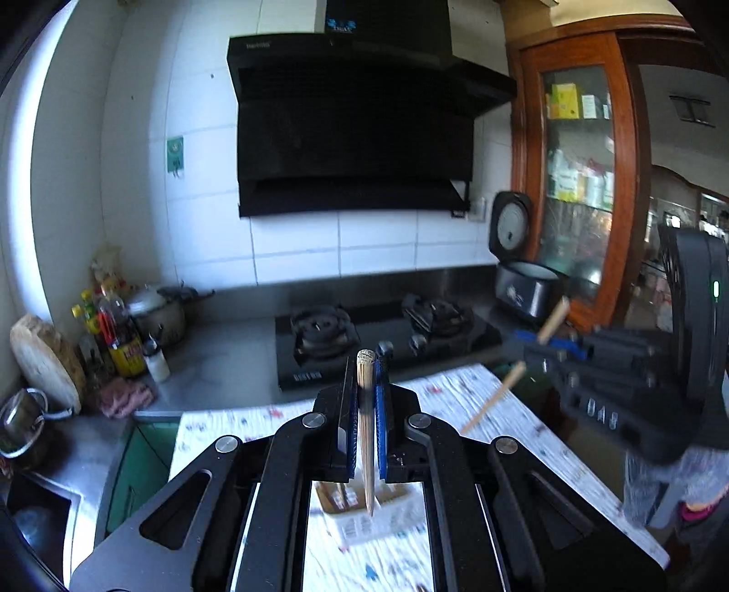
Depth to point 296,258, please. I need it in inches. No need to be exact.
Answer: roughly 41 in
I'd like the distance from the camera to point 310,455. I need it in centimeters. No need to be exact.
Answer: roughly 7 cm
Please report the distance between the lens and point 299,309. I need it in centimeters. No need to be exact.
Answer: roughly 108 cm
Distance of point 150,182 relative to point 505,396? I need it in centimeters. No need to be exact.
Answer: roughly 132 cm
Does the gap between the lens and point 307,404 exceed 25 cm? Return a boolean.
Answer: true
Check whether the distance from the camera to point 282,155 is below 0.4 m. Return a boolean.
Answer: false
